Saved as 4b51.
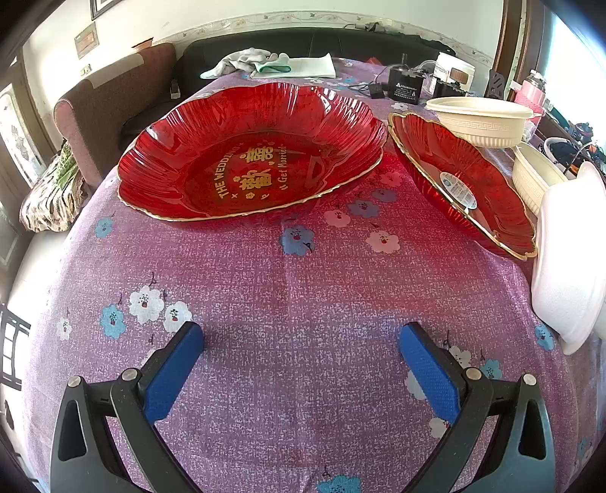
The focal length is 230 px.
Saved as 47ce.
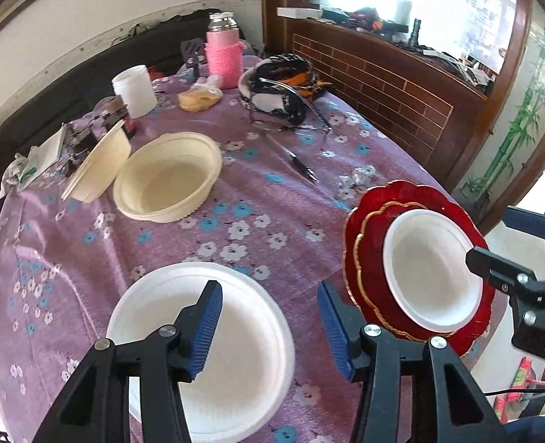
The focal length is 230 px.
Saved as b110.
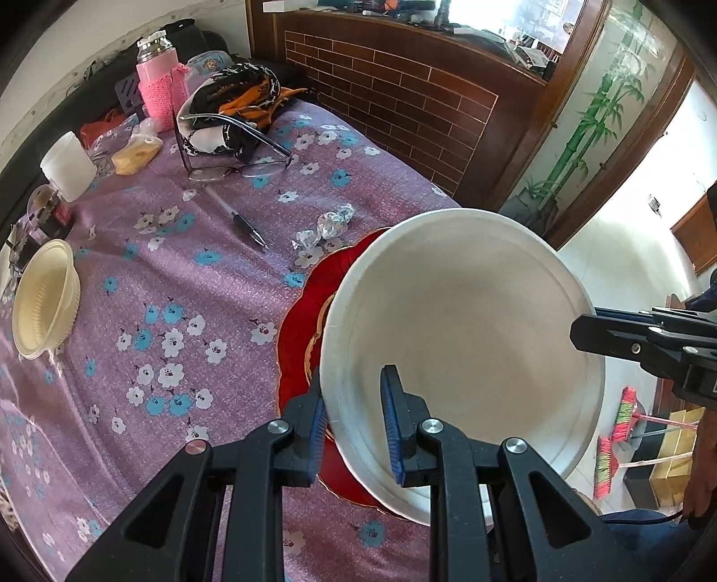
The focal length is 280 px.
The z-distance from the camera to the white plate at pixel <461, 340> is 5.9 inches.
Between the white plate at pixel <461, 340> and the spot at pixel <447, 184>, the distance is 35.1 inches.
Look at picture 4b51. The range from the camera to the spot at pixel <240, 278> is 5.0 inches.
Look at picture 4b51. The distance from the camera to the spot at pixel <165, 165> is 6.4 inches.
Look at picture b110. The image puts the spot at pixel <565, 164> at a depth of 24.2 inches.
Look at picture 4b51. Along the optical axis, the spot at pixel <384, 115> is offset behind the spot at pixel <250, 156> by 2.3 inches.
